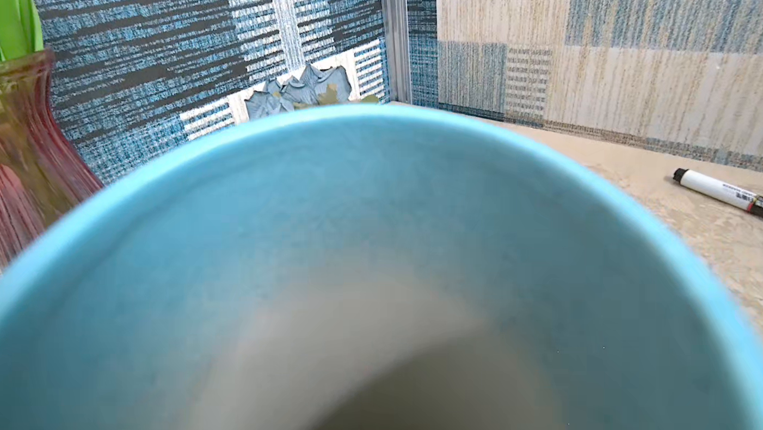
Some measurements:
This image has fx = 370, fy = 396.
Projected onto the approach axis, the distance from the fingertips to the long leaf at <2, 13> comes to 201 mm.
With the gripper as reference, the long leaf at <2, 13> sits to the left.
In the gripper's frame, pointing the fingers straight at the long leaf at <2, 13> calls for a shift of 237 mm left and 72 mm up.
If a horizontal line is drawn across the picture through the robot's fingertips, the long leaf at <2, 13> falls above it.
